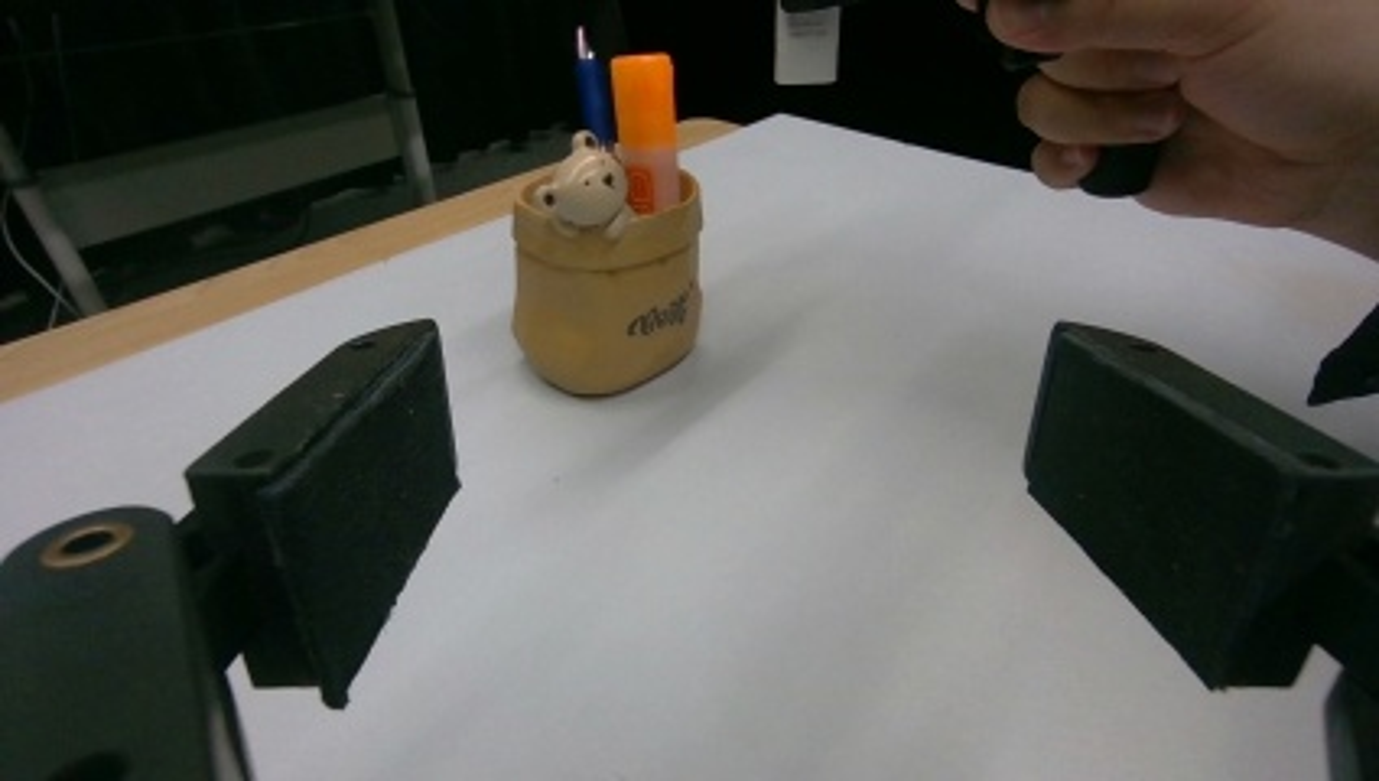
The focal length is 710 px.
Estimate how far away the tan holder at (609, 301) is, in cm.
29.7
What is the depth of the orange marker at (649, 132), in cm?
29.2
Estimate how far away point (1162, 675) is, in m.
0.201
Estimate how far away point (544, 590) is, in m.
0.224
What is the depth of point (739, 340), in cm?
34.4
